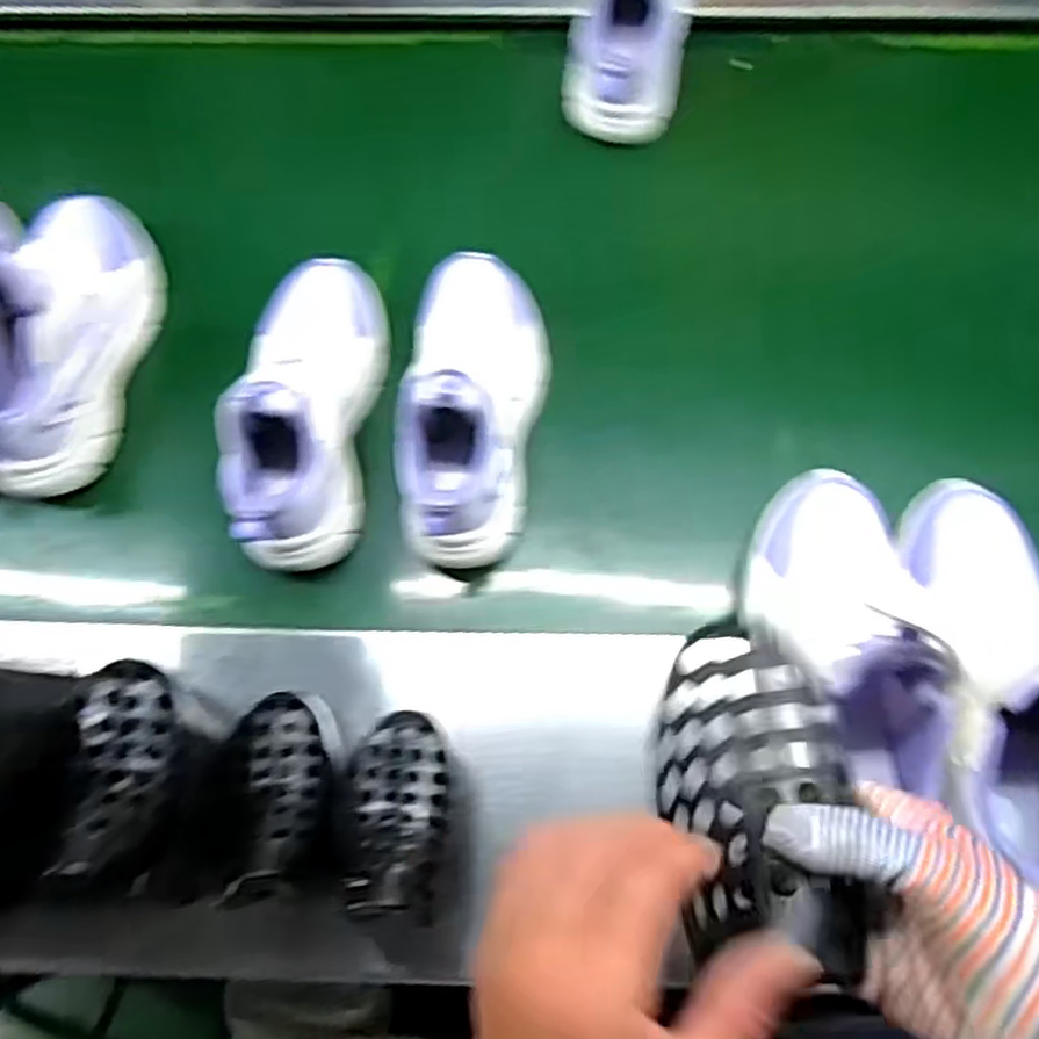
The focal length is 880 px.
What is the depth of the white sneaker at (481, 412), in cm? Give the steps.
Opposite edges: (496, 257), (438, 569)
Actual span across the view ≈ 24.2 cm
Span in the image = √((496 - 438)² + (569 - 257)²) = 317 px
Depth = focal length · actual span / span in the image = 880 · 24.2 / 317 = 67.2 cm
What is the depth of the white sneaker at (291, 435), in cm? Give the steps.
Opposite edges: (324, 258), (272, 571)
Actual span across the view ≈ 23.9 cm
Span in the image = √((324 - 272)² + (571 - 258)²) = 317 px
Depth = focal length · actual span / span in the image = 880 · 23.9 / 317 = 66.3 cm
